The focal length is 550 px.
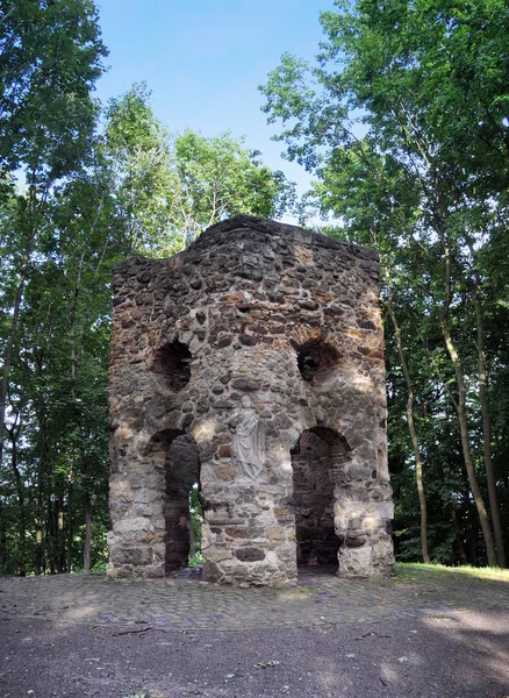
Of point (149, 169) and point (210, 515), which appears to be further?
point (149, 169)

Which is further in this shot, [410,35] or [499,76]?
[410,35]

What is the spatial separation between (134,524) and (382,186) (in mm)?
11213

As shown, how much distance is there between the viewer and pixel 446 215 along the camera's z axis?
14250 millimetres

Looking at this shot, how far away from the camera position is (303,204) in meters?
19.2

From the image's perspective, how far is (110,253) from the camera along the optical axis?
56.9 ft

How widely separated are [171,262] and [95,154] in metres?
9.75

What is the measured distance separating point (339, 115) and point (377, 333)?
9167 millimetres

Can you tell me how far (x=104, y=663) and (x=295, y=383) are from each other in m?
4.59

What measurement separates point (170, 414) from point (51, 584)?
2811 mm

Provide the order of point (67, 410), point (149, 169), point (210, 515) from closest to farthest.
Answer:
point (210, 515)
point (67, 410)
point (149, 169)

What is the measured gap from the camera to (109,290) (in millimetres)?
16812

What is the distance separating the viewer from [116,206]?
17844 mm

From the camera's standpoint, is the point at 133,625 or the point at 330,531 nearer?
the point at 133,625

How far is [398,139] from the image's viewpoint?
14.8 m

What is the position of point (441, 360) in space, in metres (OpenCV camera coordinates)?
(5.12, 0.30, 15.18)

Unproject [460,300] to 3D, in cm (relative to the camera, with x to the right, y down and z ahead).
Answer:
(593, -139, 1590)

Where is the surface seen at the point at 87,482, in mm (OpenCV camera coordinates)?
(-4097, 3269, 13578)

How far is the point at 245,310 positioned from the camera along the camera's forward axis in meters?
7.78

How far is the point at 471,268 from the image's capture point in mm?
13984

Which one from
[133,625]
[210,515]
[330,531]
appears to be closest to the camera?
[133,625]

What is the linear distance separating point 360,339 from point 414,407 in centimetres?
962

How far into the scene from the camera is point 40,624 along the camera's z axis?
5176 millimetres
